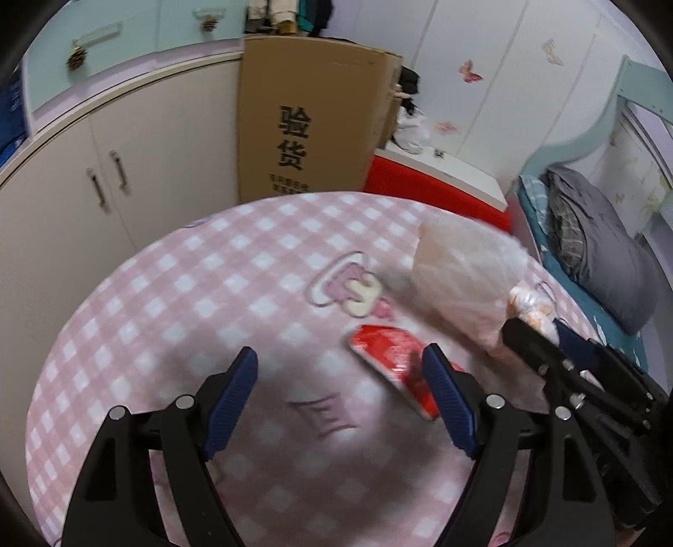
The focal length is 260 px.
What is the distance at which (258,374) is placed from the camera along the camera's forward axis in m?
0.118

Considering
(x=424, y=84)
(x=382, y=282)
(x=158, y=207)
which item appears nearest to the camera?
(x=382, y=282)

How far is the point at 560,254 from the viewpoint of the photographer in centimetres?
74.0

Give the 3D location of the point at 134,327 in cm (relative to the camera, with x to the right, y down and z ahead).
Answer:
(-11.8, 2.7, 11.3)

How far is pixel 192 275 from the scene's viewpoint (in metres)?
0.142

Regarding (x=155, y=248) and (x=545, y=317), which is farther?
(x=155, y=248)

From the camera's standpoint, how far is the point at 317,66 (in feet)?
1.690

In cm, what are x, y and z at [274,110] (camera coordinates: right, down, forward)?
(-19.7, -52.2, 64.9)

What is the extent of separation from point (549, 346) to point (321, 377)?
116 millimetres

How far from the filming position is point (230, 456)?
3.57 inches

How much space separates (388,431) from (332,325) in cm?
6.5

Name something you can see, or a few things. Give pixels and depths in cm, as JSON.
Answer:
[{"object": "tall cardboard box", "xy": [311, 118], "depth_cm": 64.5}, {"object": "flat red packet", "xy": [387, 349], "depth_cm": 12.0}, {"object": "bag", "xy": [462, 277], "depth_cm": 11.5}]

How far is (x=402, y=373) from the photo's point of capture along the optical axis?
11.6 cm

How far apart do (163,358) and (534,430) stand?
0.166m

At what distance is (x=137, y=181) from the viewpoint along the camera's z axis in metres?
0.460

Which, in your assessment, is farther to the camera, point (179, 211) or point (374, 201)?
point (179, 211)

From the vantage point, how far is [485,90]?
0.861m

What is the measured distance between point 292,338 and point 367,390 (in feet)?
0.157
